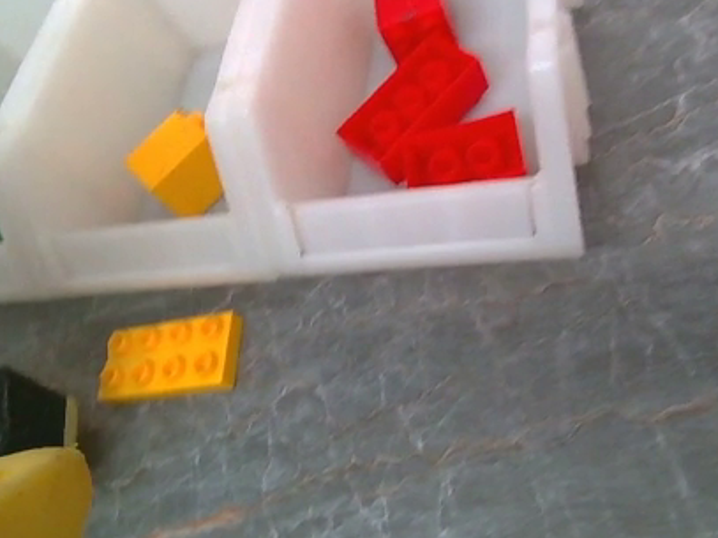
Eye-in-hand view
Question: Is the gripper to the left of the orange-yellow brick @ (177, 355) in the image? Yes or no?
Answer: No.

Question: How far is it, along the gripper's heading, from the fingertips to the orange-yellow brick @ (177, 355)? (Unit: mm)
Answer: 171

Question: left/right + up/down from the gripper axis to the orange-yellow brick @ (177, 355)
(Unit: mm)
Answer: 112 to the left / 106 down

